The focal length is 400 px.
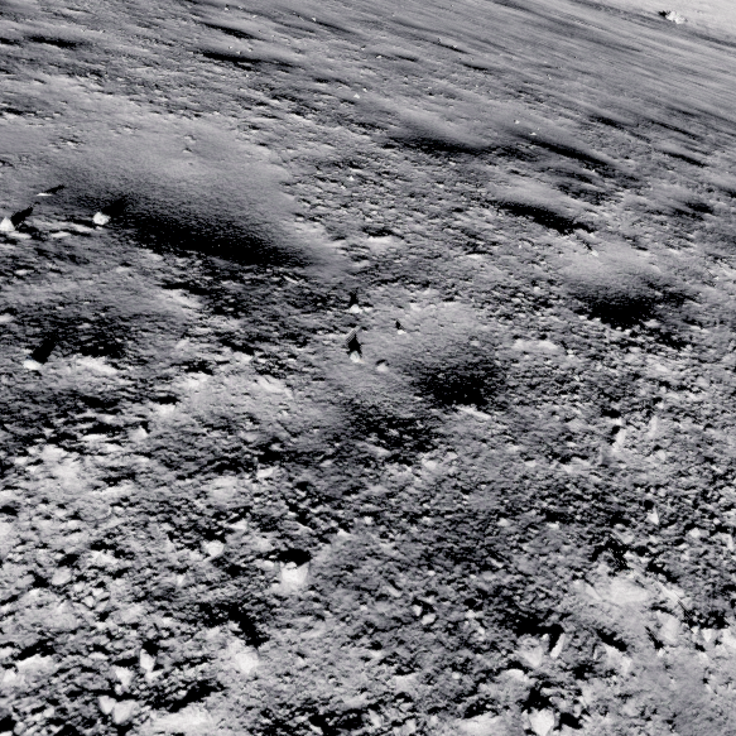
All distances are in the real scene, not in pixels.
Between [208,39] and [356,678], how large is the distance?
17.8 feet

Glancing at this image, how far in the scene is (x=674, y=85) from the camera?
11.3 m

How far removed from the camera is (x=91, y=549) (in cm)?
99

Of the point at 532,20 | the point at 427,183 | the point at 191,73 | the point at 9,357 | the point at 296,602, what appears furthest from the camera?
the point at 532,20

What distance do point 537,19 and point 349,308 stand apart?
18254 millimetres

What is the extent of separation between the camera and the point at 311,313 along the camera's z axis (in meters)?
1.73

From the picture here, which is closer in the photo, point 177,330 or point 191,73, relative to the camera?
point 177,330

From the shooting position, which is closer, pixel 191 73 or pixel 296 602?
pixel 296 602

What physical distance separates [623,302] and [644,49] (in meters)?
20.6

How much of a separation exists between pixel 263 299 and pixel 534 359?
1237 millimetres

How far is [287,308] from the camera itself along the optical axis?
1717mm

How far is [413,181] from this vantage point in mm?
2907

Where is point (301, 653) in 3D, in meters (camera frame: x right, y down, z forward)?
(-0.15, 0.66, 0.92)

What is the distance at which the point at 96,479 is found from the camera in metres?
1.10

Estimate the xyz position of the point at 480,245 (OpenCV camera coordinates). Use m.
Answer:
(0.69, -0.74, 2.48)

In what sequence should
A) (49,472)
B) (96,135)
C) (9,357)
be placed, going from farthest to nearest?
(96,135) > (9,357) > (49,472)

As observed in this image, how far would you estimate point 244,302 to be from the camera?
1.69 metres

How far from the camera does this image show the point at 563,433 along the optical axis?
1564 mm

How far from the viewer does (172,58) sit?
3.56 metres

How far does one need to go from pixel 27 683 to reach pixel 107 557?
0.25m

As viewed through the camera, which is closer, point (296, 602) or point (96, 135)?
point (296, 602)

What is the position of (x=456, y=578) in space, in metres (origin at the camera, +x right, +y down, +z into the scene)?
(0.25, 0.59, 1.10)

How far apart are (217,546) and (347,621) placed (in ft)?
1.26
